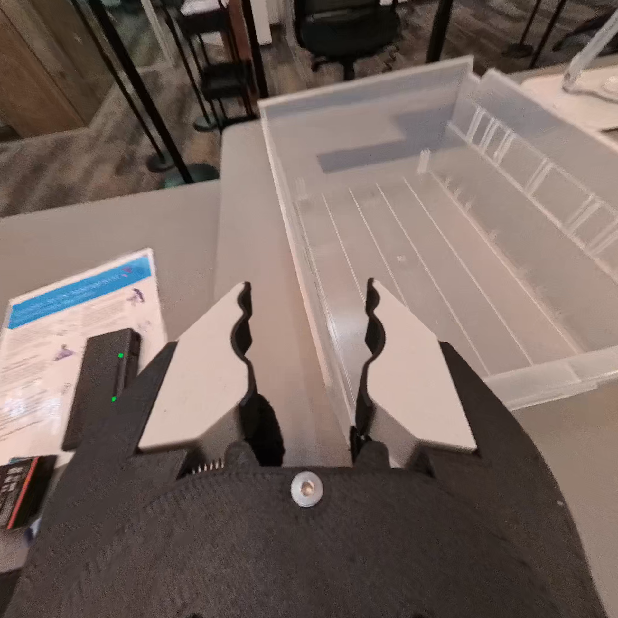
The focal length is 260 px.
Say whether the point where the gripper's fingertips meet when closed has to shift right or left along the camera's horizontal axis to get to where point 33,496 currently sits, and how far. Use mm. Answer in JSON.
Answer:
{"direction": "left", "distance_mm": 261}

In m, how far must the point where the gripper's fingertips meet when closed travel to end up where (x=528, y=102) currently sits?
0.233

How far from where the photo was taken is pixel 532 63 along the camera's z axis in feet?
5.313

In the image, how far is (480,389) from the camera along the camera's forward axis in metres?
0.073

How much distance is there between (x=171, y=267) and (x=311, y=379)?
31.3cm

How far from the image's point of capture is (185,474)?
0.056 m

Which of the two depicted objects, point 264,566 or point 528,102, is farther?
point 528,102

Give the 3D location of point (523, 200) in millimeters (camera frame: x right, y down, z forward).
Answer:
(183, -93, 222)

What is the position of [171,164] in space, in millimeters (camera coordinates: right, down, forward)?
(-949, -993, 1788)

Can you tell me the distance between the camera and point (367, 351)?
21.6 centimetres

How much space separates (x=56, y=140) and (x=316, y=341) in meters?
3.355

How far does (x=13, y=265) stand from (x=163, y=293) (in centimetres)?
30.1

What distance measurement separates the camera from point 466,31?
2.630 metres

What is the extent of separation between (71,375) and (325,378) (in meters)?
0.376

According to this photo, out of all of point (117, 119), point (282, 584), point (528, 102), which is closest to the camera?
point (282, 584)

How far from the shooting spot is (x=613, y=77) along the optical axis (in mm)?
379

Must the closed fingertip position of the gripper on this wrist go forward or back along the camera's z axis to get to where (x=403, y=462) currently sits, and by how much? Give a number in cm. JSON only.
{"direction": "back", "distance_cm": 8.6}

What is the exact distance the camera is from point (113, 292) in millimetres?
386

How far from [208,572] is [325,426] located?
15.9cm

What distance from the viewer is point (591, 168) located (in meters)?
0.174

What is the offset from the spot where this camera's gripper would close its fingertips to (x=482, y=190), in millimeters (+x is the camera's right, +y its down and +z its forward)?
(174, -104, 109)

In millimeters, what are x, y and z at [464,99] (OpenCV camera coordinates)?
(157, -211, 261)

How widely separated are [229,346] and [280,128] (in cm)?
27.0

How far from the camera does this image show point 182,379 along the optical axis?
76 mm

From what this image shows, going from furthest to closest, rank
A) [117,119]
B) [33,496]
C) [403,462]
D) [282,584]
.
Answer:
[117,119] > [33,496] > [403,462] > [282,584]

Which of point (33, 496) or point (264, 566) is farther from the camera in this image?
point (33, 496)

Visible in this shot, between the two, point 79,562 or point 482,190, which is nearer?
point 79,562
